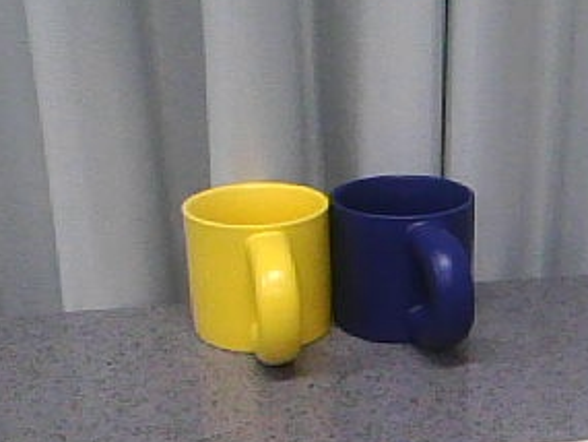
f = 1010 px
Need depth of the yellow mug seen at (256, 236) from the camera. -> Approx. 22.3 in
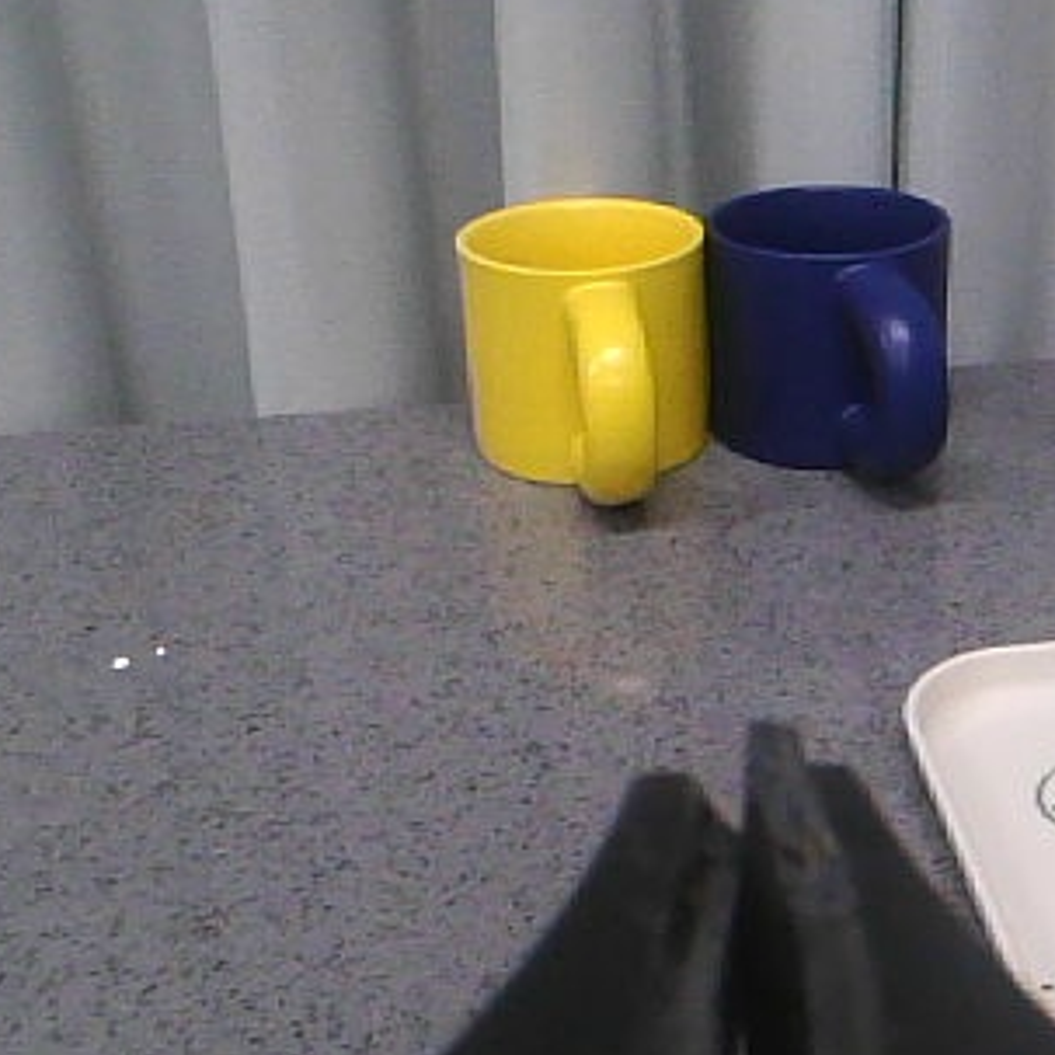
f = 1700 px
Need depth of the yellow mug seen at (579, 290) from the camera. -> Approx. 22.3 in
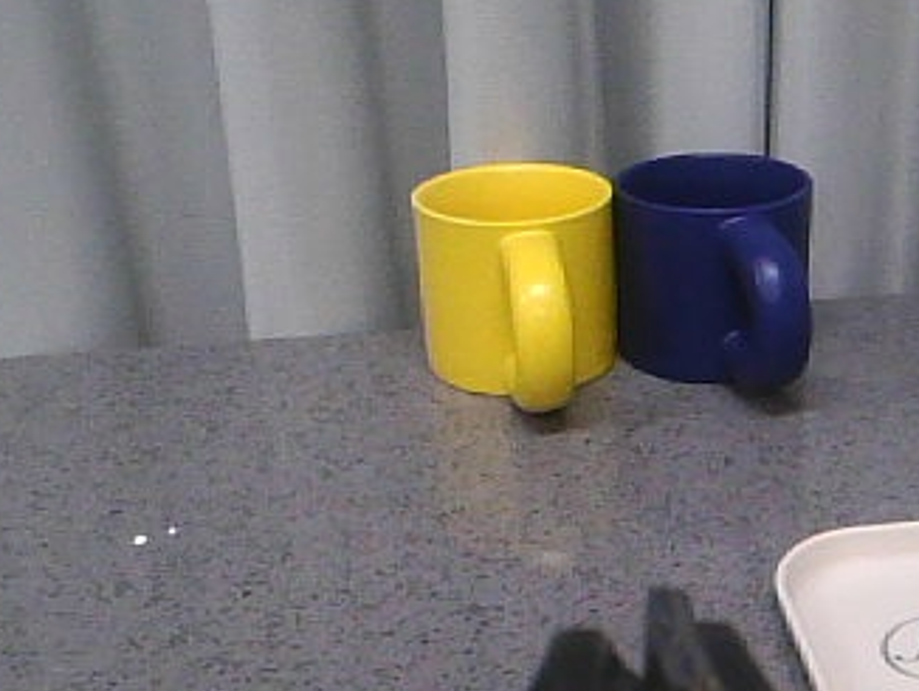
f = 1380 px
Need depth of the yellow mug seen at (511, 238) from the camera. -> Approx. 22.3 in
